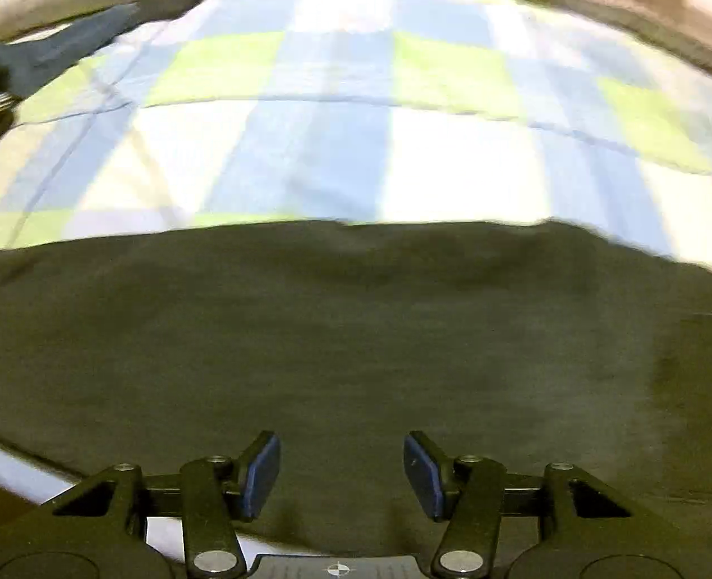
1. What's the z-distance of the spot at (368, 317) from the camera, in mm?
240 millimetres
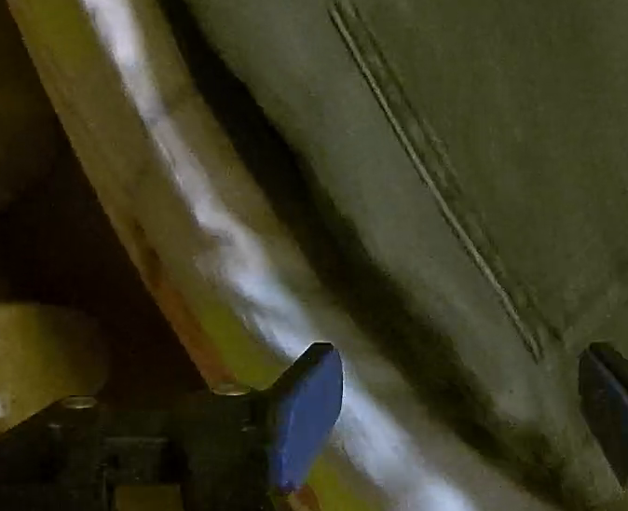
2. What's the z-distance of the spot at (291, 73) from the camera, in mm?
189 millimetres
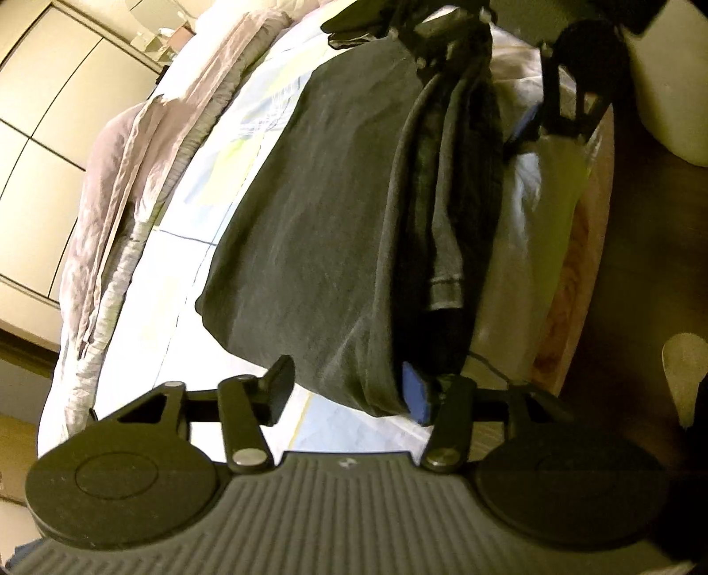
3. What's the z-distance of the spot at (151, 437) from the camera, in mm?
62 millimetres
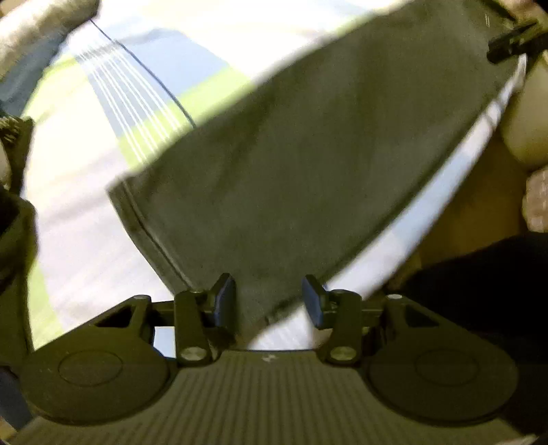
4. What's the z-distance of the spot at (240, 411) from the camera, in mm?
43 millimetres
